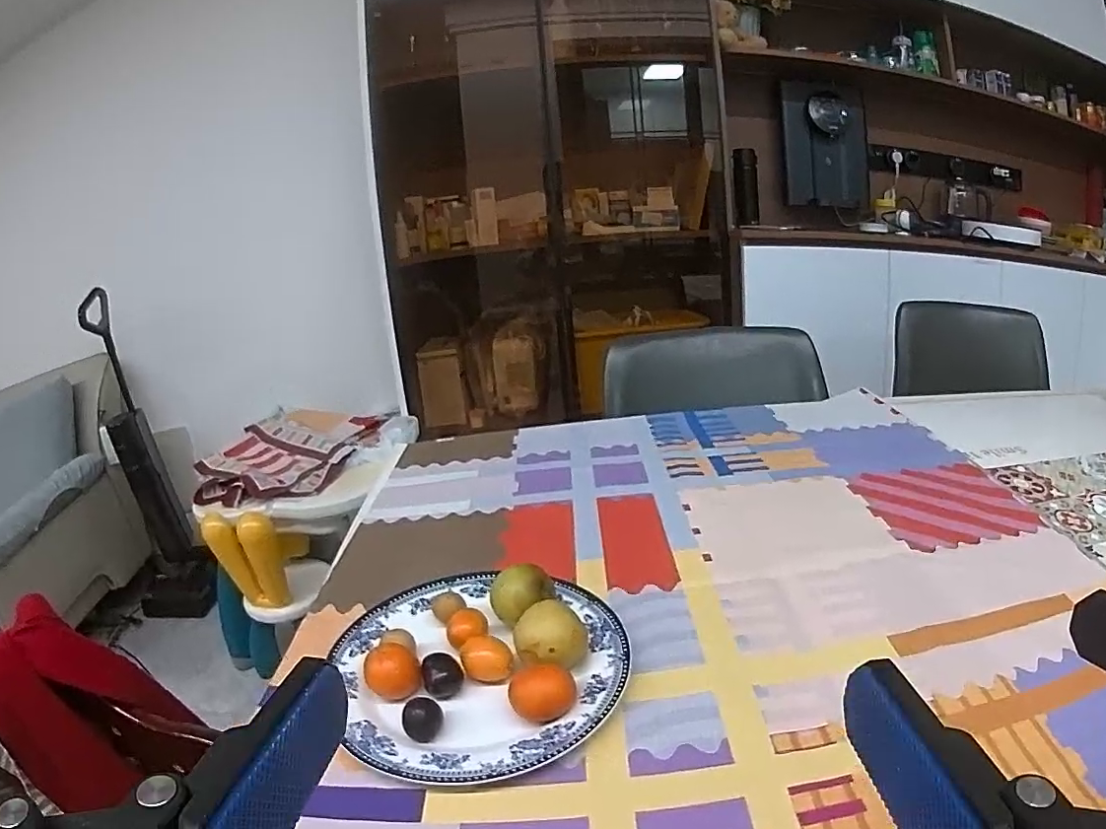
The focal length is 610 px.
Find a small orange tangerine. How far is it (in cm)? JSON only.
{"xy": [539, 691], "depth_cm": 34.6}
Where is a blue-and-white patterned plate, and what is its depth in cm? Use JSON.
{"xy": [484, 744], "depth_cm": 34.0}
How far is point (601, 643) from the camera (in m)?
0.417
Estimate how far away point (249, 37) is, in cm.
124.0
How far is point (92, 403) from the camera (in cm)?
154.0
